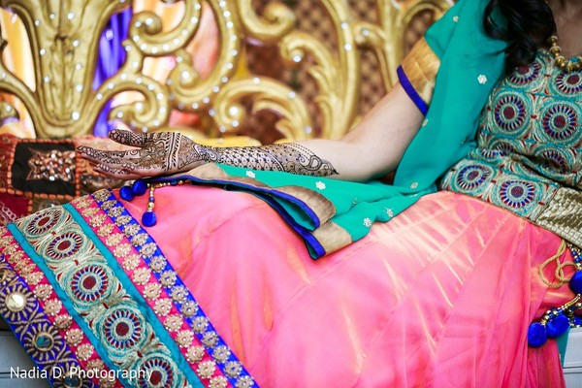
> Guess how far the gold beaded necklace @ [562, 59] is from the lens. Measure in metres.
1.81 m
